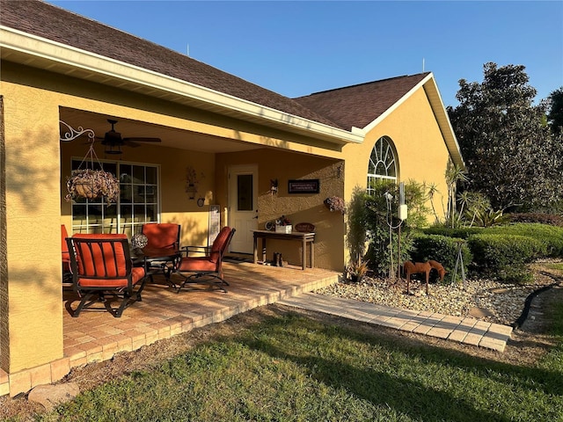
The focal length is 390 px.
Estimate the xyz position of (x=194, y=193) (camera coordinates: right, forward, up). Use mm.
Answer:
(-2277, 10156, 451)

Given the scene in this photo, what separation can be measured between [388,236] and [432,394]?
4991mm

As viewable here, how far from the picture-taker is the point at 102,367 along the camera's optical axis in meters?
3.87

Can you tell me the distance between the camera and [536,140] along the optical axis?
52.4ft

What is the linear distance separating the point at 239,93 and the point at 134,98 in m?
2.16

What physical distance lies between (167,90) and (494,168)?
15461mm

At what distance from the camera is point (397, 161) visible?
10688 mm

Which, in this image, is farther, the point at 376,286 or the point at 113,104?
the point at 376,286

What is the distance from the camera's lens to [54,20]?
5.04 meters

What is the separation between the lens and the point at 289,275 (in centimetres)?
811

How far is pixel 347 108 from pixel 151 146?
17.0 ft

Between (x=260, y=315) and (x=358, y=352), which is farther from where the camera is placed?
(x=260, y=315)

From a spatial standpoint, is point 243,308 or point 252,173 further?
point 252,173

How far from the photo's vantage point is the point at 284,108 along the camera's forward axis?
7.26 meters

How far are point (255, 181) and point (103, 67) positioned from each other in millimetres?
6475

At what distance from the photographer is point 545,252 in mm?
9258

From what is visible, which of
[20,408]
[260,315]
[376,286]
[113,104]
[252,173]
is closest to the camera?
[20,408]

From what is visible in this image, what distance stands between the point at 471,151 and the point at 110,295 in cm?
1600

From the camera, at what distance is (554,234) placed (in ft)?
35.9

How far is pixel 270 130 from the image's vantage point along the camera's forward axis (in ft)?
21.7

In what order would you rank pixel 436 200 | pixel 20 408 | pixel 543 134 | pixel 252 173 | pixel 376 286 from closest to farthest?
pixel 20 408, pixel 376 286, pixel 252 173, pixel 436 200, pixel 543 134

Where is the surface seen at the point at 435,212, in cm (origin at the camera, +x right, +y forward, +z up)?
(520, 1310, -4)

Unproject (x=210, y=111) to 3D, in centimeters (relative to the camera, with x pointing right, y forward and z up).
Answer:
(-99, 543, 140)
